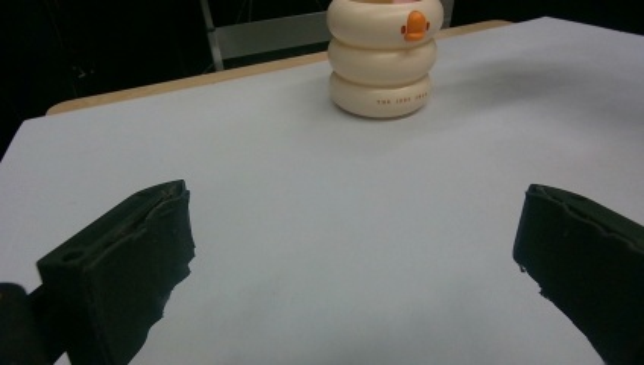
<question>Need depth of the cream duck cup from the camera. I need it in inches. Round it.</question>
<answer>11</answer>
